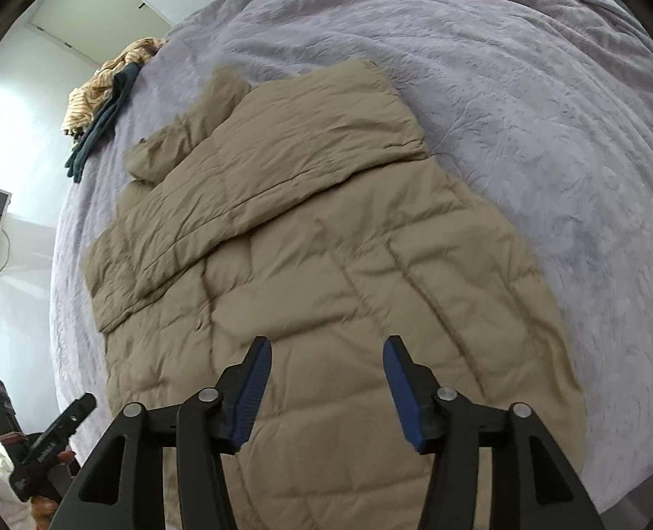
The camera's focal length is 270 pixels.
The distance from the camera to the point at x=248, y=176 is 23.8 cm.
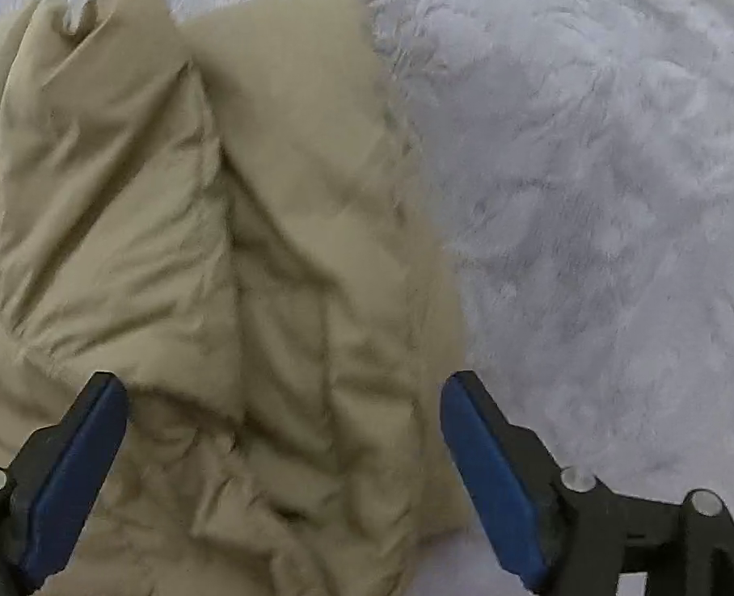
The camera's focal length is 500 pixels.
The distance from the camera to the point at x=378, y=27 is 23.5 cm.
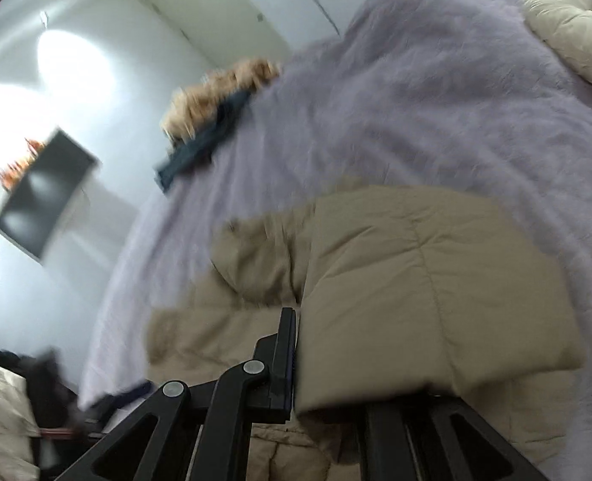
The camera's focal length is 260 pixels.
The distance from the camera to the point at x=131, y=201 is 153.0 cm.
